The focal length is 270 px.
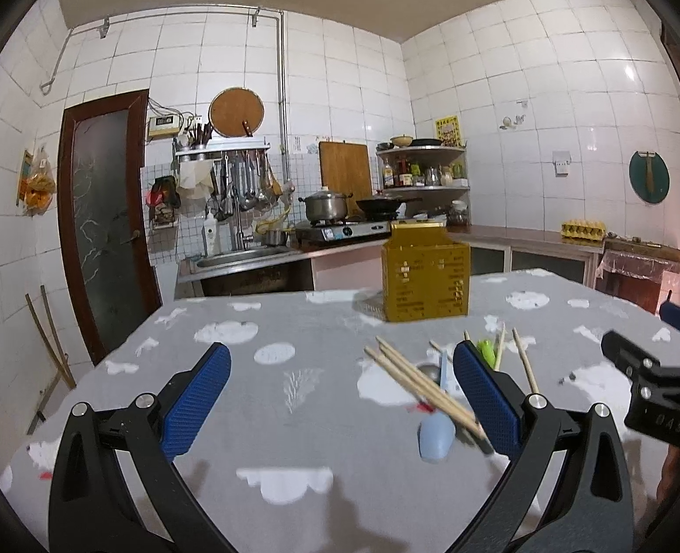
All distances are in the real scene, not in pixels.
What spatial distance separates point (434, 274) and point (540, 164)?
1.766m

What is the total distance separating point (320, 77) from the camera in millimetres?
1683

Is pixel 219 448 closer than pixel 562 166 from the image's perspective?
Yes

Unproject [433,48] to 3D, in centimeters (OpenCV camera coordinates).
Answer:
(88.4, -212.7, 175.1)

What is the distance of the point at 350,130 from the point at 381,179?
48.6 cm

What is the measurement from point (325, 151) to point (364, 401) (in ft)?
6.096

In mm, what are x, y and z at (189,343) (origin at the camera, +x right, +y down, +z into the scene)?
(-257, 117, 404)

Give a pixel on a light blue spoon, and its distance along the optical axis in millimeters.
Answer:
[438,426], 216 millimeters

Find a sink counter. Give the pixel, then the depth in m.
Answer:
(241,266), 1.075 m

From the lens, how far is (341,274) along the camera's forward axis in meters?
1.431

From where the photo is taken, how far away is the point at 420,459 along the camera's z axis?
7.25 inches

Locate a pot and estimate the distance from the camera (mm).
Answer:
(327,207), 1485 mm

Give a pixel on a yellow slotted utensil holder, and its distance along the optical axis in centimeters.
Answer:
(426,271), 44.4 centimeters

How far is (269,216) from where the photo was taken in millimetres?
1669

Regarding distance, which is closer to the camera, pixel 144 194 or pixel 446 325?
pixel 446 325

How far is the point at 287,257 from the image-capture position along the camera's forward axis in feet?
3.903

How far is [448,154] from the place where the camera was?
1.962 m

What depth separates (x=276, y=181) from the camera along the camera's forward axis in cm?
162.4

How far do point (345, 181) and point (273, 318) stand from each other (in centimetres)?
163.4

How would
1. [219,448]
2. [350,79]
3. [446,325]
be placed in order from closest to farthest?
[219,448], [446,325], [350,79]

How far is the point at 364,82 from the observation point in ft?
6.246

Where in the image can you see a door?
[106, 218]
